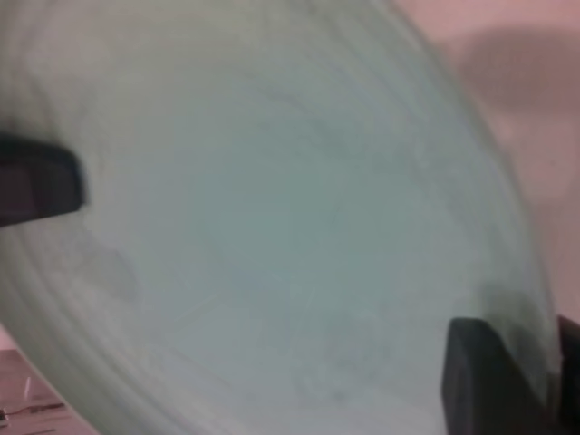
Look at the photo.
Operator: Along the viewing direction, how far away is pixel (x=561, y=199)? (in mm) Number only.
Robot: 194
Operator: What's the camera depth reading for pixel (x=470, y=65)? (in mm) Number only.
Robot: 222
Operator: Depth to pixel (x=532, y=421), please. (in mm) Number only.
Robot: 85
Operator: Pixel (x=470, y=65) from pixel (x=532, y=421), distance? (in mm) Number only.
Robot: 170
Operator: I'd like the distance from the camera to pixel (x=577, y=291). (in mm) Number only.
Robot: 188
